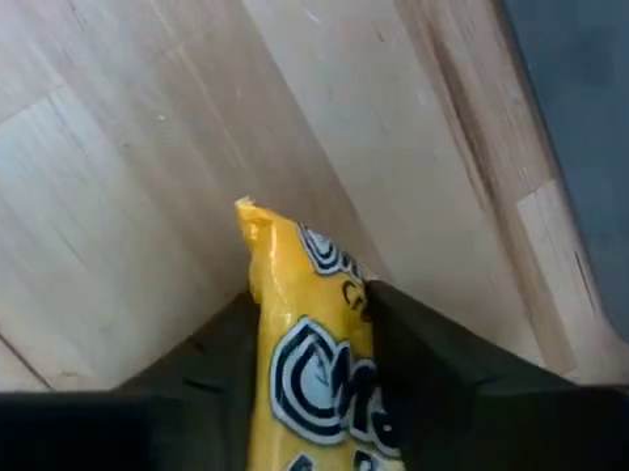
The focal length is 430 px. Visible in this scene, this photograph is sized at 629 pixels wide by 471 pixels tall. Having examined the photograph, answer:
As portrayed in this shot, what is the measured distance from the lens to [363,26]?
106 mm

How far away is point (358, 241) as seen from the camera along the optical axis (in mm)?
122

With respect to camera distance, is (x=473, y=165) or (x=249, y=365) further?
(x=473, y=165)

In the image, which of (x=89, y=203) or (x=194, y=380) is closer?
(x=194, y=380)

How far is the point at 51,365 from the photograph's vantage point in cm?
10.8

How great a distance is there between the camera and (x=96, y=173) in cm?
9.9

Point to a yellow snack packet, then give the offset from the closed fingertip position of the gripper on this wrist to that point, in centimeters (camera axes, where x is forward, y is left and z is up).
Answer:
[307, 353], offset (-2.2, 0.4, -0.7)

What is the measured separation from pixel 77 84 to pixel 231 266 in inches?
2.24

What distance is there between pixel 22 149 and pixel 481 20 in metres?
0.12

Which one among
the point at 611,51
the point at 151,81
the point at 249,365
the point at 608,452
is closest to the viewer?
the point at 608,452

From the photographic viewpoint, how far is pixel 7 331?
0.10 metres

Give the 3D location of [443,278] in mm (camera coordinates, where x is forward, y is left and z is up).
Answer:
(133, -39, -13)

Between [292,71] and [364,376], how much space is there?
7.4cm

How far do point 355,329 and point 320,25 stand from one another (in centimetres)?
7.2

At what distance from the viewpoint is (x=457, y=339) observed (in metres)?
0.08

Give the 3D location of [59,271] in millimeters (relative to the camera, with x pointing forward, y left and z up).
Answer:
(103, 64, -9)

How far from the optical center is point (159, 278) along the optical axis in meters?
0.11

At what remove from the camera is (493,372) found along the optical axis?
0.07m
